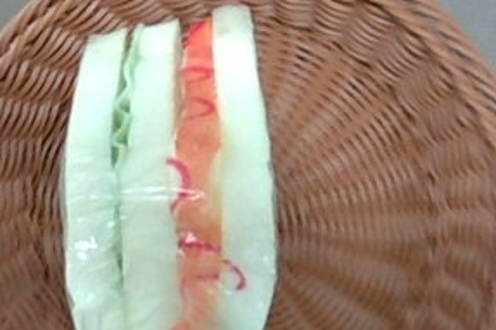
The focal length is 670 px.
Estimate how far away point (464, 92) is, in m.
0.302
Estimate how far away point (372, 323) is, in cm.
36.4
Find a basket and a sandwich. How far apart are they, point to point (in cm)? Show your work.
Basket: pixel (391, 171), depth ≈ 35.4 cm
Sandwich: pixel (173, 258), depth ≈ 14.7 cm
Offset across the image ≈ 10.1 cm
Depth offset = 35.4 - 14.7 = 20.7 cm
Straight-line distance = √(offset across the image² + depth offset²) = √(10.1² + 20.7²) = 23.0 cm
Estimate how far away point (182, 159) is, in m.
0.159
